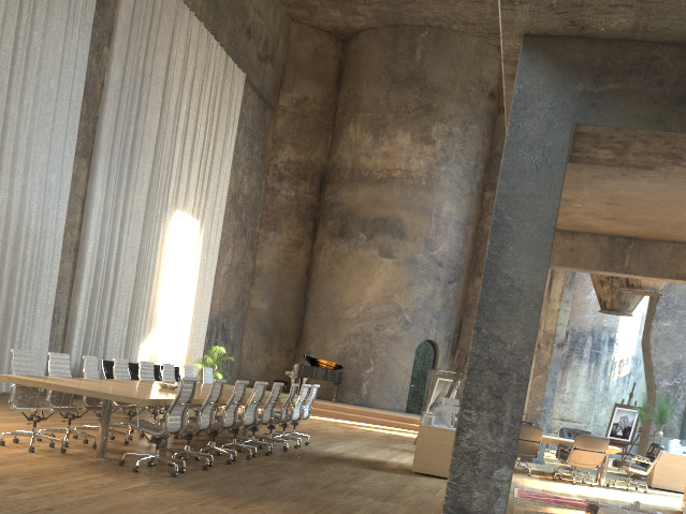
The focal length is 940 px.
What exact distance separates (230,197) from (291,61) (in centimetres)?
586

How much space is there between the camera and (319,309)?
96.6ft

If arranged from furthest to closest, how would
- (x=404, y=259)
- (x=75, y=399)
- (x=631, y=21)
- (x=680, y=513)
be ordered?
(x=404, y=259) → (x=75, y=399) → (x=680, y=513) → (x=631, y=21)

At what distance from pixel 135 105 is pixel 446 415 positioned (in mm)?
9868

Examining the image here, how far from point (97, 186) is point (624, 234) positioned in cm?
967

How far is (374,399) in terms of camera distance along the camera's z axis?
28089 mm

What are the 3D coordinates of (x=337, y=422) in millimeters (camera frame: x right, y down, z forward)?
(-114, 4150, 23655)

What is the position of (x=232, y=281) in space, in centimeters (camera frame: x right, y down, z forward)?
(-321, 71, 2762)

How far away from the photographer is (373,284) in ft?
93.7

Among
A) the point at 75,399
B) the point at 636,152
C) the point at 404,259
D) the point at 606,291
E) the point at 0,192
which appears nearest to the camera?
the point at 636,152

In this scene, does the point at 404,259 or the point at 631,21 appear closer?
the point at 631,21

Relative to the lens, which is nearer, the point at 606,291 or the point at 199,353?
the point at 606,291

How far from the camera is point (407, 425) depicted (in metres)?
25.3

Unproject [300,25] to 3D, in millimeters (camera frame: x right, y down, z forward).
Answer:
(-1370, -6940, 30519)

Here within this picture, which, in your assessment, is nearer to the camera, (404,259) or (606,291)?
(606,291)

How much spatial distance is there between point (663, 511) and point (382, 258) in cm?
1563

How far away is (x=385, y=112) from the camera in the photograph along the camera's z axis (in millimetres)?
29304

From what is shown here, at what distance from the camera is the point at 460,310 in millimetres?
29580

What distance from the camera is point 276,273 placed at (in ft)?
97.9

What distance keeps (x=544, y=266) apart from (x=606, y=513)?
3.43 meters

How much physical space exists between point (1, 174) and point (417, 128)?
52.9ft

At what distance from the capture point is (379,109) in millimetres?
29410

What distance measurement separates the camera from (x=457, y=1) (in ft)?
89.8
